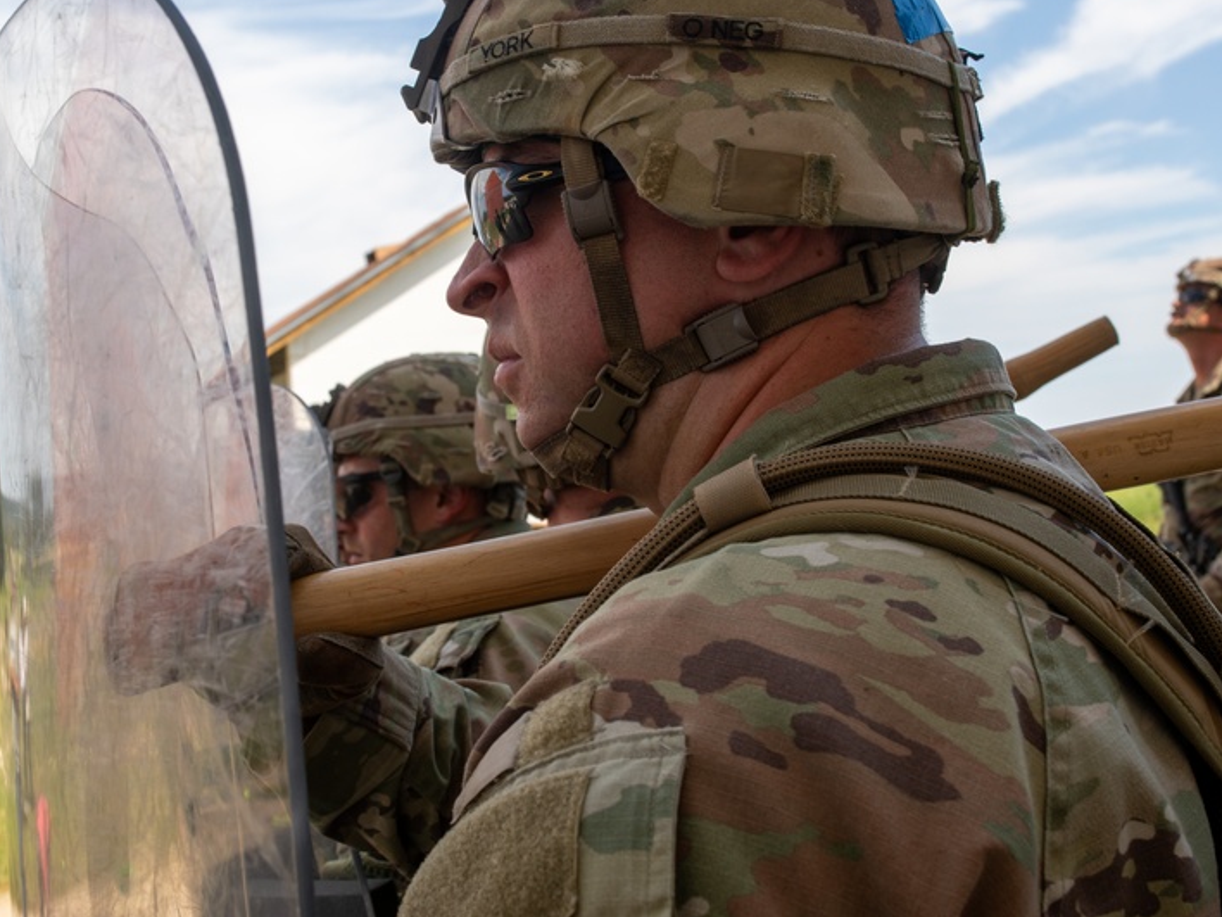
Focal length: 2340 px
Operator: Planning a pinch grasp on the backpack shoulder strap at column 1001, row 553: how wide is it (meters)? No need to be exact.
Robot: around 0.06 meters
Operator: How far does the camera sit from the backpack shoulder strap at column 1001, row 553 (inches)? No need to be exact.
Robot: around 49 inches
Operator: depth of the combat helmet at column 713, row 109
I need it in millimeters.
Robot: around 1376 millimeters
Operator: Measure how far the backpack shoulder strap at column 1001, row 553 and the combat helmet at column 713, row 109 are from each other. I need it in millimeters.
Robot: around 320 millimeters
